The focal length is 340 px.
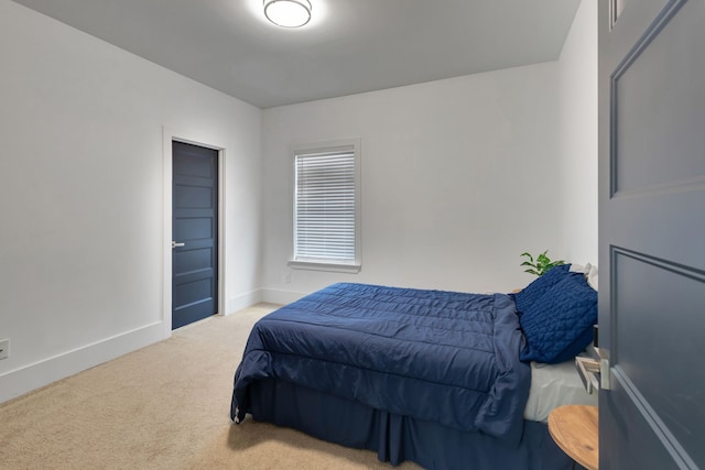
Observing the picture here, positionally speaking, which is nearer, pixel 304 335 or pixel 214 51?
pixel 304 335

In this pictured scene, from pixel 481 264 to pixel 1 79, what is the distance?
4.24m

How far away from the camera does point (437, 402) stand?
163 cm

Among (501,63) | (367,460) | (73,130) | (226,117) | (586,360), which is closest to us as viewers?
(586,360)

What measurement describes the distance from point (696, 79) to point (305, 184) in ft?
14.1

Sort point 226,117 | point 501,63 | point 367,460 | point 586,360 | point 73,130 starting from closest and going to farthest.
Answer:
point 586,360 → point 367,460 → point 73,130 → point 501,63 → point 226,117

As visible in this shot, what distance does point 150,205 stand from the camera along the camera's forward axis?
3365 millimetres

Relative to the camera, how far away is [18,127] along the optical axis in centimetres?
244

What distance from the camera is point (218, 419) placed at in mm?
2158

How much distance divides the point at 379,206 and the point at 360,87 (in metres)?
1.39

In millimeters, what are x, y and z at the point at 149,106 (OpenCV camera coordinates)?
(-1983, -1257, 3330)

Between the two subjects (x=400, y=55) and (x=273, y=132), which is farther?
(x=273, y=132)

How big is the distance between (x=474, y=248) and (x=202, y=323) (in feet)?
10.5

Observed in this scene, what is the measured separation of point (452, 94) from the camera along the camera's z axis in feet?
12.1

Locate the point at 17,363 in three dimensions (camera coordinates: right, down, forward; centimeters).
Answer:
(-240, 92, 244)

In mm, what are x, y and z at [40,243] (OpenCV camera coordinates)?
(-2342, 66, 2561)

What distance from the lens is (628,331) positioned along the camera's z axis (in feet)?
2.37

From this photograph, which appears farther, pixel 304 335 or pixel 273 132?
pixel 273 132

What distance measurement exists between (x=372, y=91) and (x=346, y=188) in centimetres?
120

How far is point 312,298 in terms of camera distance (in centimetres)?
261

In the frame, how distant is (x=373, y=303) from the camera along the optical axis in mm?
2541

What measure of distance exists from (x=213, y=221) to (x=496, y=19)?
3560mm

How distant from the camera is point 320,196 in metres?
4.51
